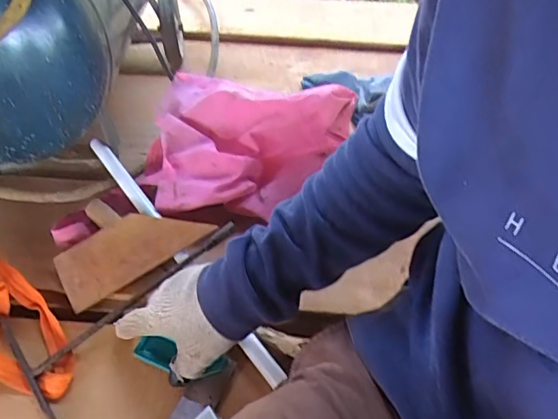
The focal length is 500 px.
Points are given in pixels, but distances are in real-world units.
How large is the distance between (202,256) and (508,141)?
0.431 meters

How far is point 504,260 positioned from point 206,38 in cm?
103.1

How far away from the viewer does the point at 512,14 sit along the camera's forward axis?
0.714ft

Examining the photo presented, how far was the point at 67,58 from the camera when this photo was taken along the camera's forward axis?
1.924 feet

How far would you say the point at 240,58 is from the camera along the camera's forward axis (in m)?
1.102

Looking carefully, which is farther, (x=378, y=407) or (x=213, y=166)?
(x=213, y=166)

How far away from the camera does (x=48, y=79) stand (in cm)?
58.6

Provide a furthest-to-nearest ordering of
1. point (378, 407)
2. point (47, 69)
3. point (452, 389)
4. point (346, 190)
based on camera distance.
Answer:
point (47, 69)
point (346, 190)
point (378, 407)
point (452, 389)

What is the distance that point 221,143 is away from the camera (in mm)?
720

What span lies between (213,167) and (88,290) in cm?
22.4

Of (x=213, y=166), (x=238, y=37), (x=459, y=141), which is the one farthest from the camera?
(x=238, y=37)

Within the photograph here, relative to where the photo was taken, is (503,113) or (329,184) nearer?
(503,113)

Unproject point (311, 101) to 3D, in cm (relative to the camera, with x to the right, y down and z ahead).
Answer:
(4.2, -14.1, 65.5)

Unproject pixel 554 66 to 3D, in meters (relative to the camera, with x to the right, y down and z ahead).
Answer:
(0.111, -0.058, 0.208)

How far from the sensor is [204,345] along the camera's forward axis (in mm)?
479

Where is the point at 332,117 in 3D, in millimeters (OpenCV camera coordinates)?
(70, -123, 673)

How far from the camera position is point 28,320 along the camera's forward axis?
0.586 meters

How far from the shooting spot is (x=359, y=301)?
0.609 meters

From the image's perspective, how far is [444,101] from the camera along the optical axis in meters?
0.257

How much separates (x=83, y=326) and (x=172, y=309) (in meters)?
0.170

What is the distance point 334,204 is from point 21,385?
392mm

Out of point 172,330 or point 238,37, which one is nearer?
point 172,330

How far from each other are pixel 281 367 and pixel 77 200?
35.5cm
